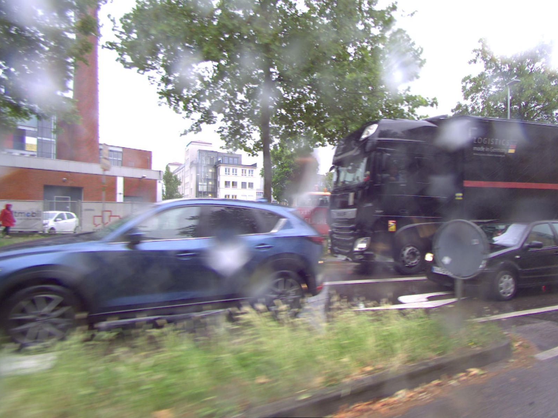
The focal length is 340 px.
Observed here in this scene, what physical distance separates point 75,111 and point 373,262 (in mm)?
14818

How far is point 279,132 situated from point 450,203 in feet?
29.5

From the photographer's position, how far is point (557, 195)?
949 centimetres

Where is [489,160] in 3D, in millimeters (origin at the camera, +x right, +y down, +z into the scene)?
(5664, -1248, 8899)

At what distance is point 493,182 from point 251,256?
7.68 meters

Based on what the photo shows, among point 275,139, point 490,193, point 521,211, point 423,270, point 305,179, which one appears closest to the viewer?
point 423,270

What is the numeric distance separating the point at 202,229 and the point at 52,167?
27.7m

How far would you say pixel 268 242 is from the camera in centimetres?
457

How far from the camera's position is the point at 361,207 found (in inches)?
326

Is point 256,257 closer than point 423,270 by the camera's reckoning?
Yes

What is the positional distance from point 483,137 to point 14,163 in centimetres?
2897

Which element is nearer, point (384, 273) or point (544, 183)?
point (384, 273)

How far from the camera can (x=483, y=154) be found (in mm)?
8730

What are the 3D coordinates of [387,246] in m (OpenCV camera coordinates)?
(2.64, 0.88, 8.15)

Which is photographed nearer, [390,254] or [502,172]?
[390,254]

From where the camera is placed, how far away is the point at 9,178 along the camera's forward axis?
2508 cm

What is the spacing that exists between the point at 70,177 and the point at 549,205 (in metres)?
30.1

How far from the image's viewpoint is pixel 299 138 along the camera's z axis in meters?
17.5

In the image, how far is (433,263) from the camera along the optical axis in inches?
257

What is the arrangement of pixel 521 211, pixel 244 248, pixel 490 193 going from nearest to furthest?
1. pixel 244 248
2. pixel 490 193
3. pixel 521 211

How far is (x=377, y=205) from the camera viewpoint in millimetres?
7932

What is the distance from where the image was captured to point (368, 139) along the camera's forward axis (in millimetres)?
8087

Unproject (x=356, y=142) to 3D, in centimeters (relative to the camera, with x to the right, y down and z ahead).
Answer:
(194, -159, 841)
